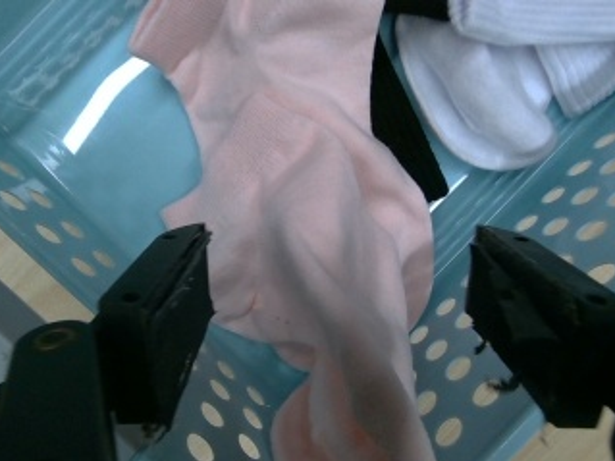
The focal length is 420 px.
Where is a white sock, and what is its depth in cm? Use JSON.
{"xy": [481, 85], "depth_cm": 15.6}
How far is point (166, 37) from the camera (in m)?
0.148
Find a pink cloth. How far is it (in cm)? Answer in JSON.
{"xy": [307, 199], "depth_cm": 14.1}
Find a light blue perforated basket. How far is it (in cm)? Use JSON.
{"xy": [43, 134], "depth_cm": 16.5}
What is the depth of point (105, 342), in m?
0.068
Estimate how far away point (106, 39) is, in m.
0.165
